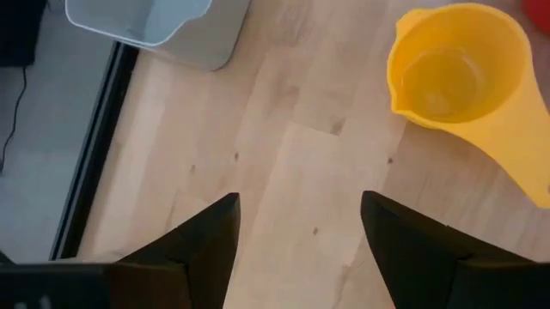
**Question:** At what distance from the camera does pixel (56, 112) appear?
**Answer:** Roughly 171.9 cm from the viewpoint.

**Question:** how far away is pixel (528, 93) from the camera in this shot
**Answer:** Estimated at 15.5 cm.

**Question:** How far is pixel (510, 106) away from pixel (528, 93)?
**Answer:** The distance is about 1.1 cm.

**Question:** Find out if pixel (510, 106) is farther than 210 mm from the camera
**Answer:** no

